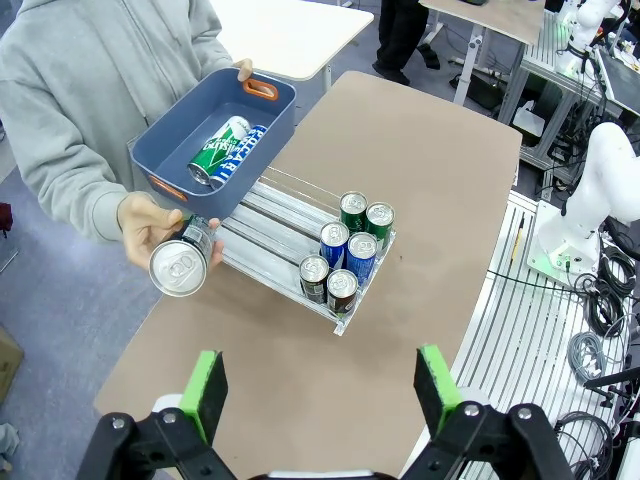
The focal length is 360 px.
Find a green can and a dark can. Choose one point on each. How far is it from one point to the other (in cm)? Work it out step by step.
Green can: at (236, 127), depth ≈ 58.5 cm
Dark can: at (314, 267), depth ≈ 61.2 cm
Offset across the image ≈ 27.4 cm
Depth offset = 61.2 - 58.5 = 2.7 cm
Straight-line distance = sqrt(offset across the image^2 + depth offset^2) = sqrt(27.4^2 + 2.7^2) = 27.5 cm
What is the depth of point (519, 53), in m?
1.624
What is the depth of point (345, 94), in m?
1.024
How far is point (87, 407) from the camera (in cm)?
138.4
